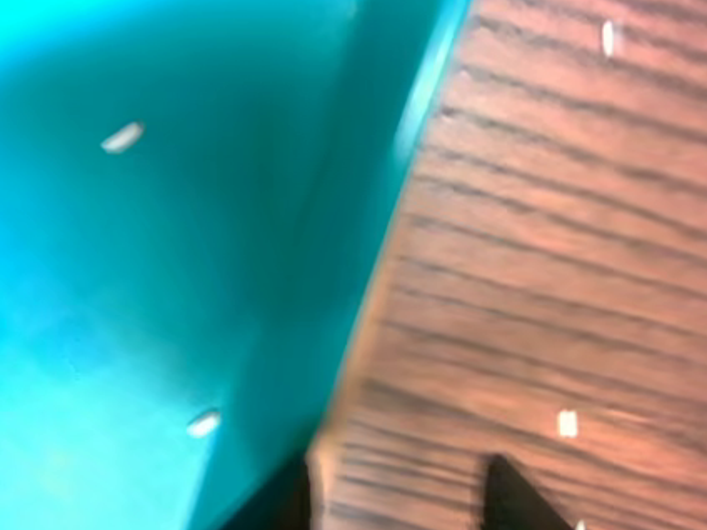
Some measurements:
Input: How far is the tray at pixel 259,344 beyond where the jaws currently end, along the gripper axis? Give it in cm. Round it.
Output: 2 centimeters
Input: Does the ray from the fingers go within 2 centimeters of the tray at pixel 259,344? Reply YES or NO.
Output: NO
